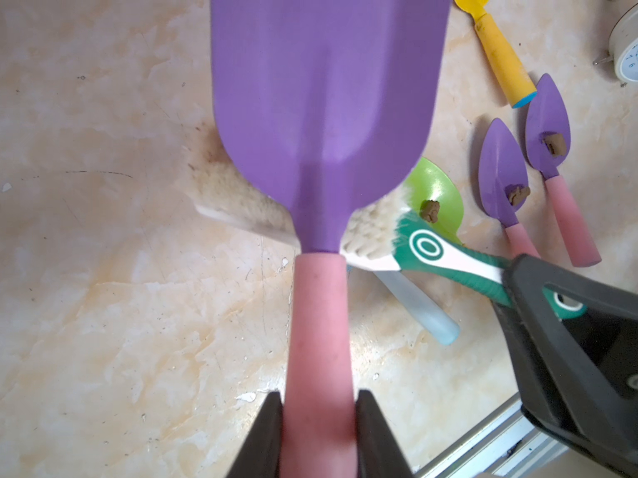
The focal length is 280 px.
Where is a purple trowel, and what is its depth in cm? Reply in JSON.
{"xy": [548, 134], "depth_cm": 34.1}
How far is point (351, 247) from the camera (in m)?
0.12
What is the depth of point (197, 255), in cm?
24.8
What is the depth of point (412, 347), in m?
0.30
